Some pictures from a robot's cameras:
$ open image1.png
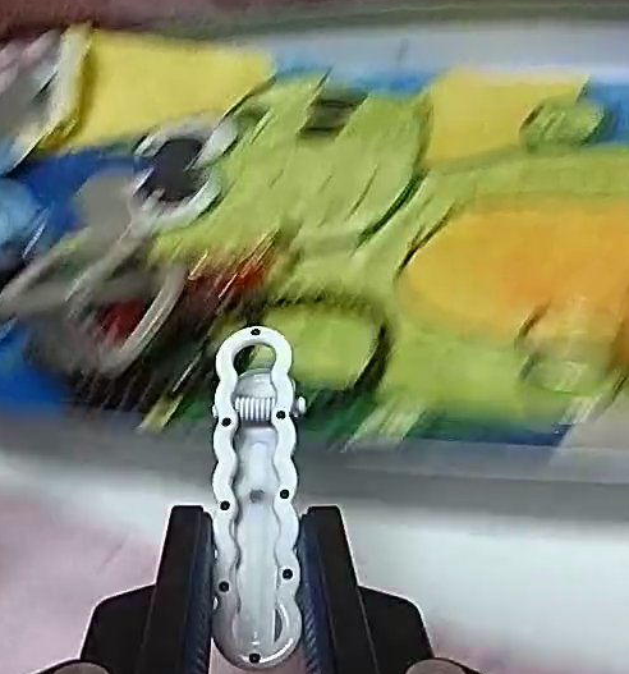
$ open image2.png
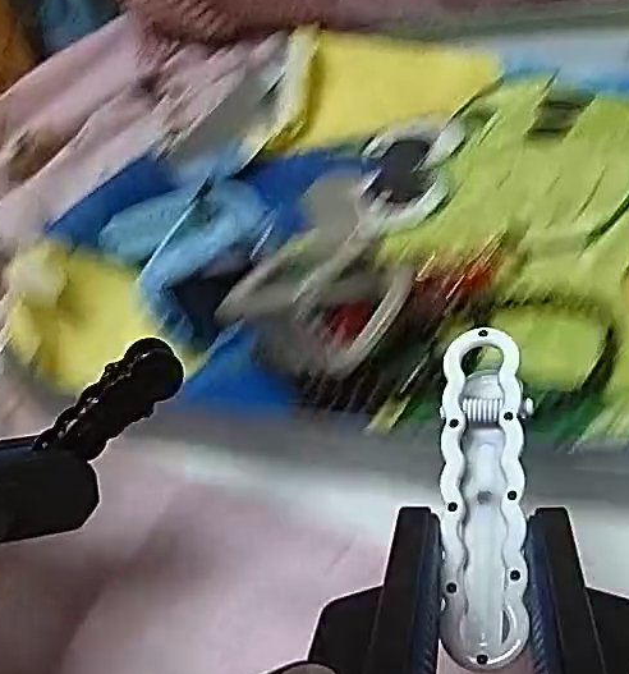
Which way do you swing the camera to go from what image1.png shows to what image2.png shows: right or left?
Left.
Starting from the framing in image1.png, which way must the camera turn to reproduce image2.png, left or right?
Left.
